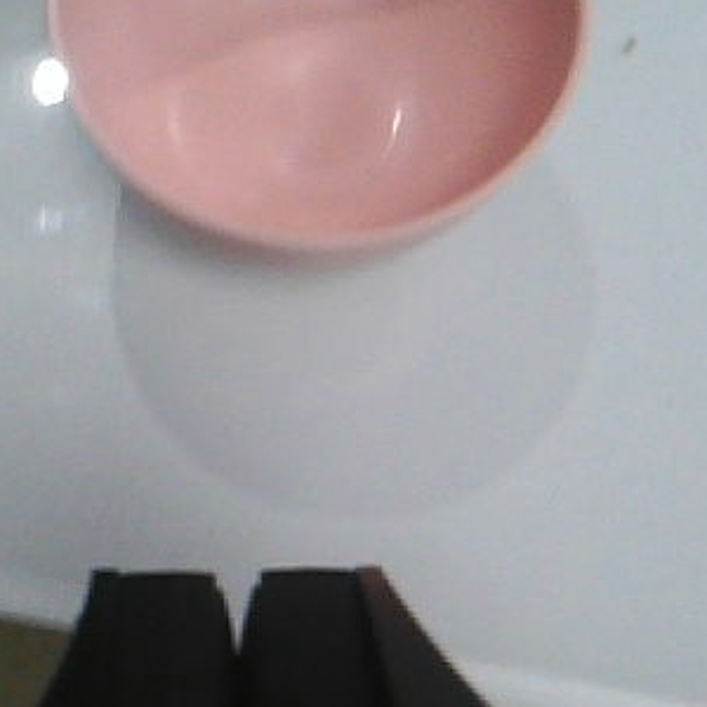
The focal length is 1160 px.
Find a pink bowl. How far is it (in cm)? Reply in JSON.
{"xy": [321, 5], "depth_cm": 34.3}
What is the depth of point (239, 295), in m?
0.329
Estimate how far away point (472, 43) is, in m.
0.330
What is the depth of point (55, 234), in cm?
33.6
